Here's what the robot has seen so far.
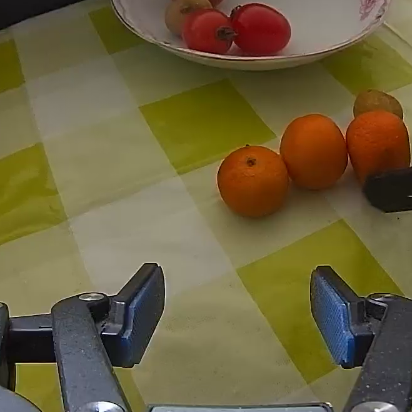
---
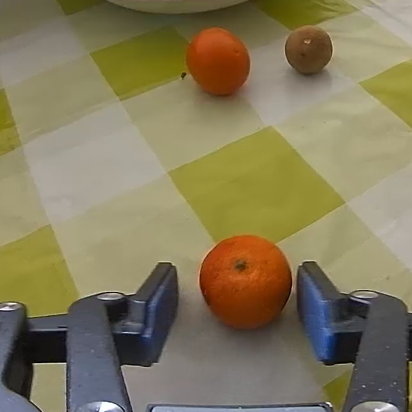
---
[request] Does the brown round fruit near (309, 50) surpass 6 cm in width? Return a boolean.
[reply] False
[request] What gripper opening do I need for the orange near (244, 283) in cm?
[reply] 2.9 cm
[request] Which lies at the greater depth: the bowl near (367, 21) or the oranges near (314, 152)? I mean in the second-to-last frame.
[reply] The bowl
